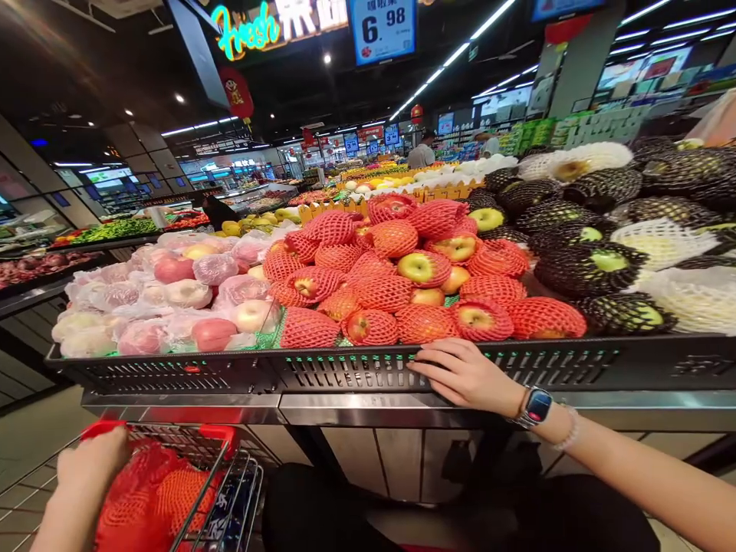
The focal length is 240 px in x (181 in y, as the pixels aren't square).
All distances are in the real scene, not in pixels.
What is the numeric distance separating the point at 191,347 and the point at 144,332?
0.298 ft

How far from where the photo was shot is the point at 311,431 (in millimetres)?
492

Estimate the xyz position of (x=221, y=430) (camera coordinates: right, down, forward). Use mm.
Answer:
(-292, 411, 430)

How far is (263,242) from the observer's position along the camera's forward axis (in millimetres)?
612

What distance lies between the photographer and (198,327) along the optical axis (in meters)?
0.360

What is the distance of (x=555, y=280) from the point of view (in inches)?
14.92

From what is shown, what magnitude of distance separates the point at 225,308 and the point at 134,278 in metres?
0.283

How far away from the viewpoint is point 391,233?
38.4cm

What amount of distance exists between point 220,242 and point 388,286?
53.6 centimetres

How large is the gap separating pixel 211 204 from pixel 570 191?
10.426 feet

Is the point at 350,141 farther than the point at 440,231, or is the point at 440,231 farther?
the point at 350,141

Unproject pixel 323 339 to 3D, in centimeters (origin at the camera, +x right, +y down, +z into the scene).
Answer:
(-6.8, 12.4, 34.9)

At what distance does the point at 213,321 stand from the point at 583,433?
499mm

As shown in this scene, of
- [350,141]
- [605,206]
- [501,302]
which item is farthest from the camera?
[350,141]

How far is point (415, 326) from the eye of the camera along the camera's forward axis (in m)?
0.336

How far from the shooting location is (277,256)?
1.508ft

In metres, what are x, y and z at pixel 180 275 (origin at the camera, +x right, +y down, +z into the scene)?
(-0.381, -0.002, 0.430)

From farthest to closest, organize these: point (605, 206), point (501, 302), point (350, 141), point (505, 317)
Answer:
point (350, 141) → point (605, 206) → point (501, 302) → point (505, 317)

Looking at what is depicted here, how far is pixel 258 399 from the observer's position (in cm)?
40.4

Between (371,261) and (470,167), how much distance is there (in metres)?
3.139

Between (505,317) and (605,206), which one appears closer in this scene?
(505,317)

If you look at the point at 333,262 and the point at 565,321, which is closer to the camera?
the point at 565,321

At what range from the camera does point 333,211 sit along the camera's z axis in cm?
41.6
